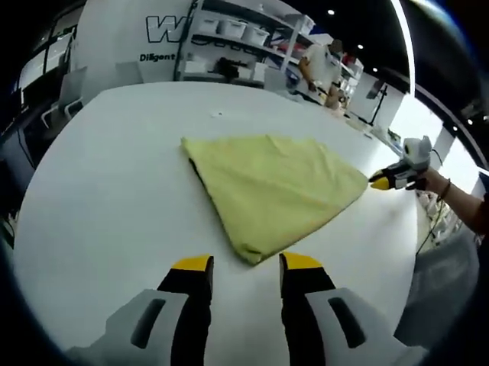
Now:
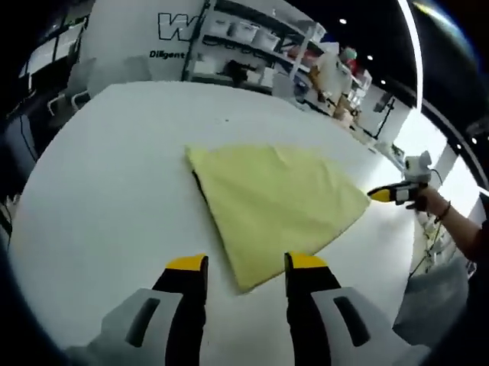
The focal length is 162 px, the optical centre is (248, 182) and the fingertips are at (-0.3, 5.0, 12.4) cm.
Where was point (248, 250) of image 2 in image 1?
[248, 230]
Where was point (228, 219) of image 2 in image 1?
[226, 202]
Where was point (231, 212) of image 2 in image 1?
[229, 195]
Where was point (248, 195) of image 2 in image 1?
[246, 178]
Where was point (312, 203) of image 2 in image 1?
[310, 184]
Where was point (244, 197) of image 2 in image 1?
[242, 180]
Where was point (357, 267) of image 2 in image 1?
[361, 246]
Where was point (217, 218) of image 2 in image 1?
[215, 200]
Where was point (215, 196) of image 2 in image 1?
[213, 182]
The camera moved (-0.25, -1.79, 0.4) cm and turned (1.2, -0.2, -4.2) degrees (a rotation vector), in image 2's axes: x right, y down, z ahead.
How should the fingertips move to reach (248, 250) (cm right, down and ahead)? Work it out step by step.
Match in image 1: (248, 230)
Lens distortion: too large to triangulate
Estimated depth ≈ 15.9 cm
Right of the camera ≈ 0.0 cm
Down from the camera ≈ 7.1 cm
From the fingertips = (right, down, depth) - fingertips = (0.0, 7.1, 15.9) - (-0.3, 5.0, 12.4) = (0.3, 2.1, 3.5) cm
Between the fingers? no
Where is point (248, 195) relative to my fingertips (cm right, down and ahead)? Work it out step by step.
Match in image 1: (246, 178)
Lens distortion: small
With the camera's turn undone = (246, 178) rotated by (-1.2, 0.2, 4.2) degrees = (247, 181)
Parallax in y = 181 - 195 = -14 px
Pixels from centre = 181 - 182 = -1 px
Depth = (focal length × move down - pixels from centre × move ahead) / parallax = (162 × (-1.79) - (-1) × 0.4) / (-14) = (-289.98 - (-0.4)) / (-14) = -289.58 / (-14) = 20.7 cm
Right of the camera = (x - centre x) × depth / focal length = (248 - 248) × 20.7 / 162 = 0.0 cm
Down from the camera = (y - centre y) × depth / focal length = (195 - 182) × 20.7 / 162 = 1.7 cm
From the fingertips = (right, down, depth) - fingertips = (0.0, 1.7, 20.7) - (-0.3, 5.0, 12.4) = (0.3, -3.3, 8.3) cm
Between the fingers? no
